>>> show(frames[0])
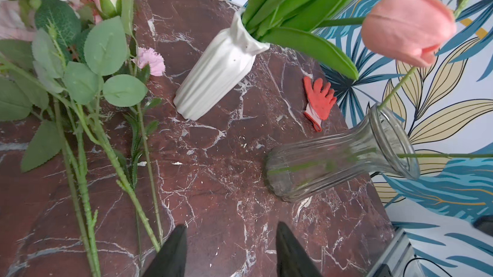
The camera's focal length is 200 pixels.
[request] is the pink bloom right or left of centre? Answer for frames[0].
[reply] right
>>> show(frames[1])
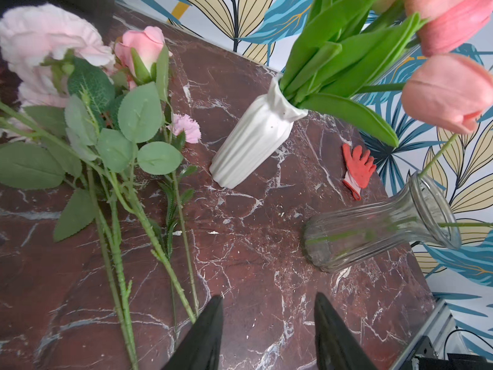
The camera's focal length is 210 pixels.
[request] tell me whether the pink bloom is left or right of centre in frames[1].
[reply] right
